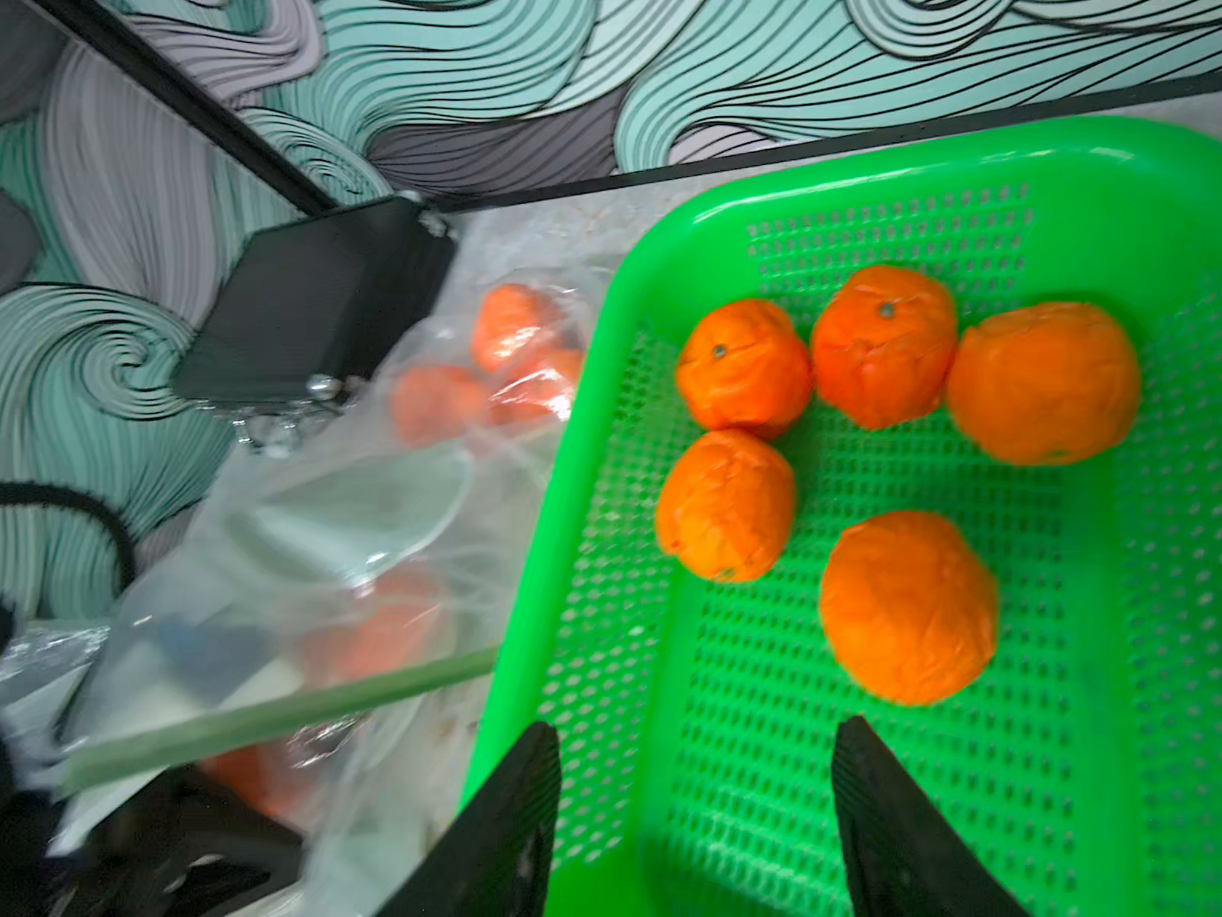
Which way must the camera pan, left or right, for the green basket at pixel <1162, 762> to leave the frame without ever passing the middle?
Answer: left
If the frame stays fixed, which way must the picture move to put the green basket at pixel <1162, 762> in the centre, left or right?
Answer: left
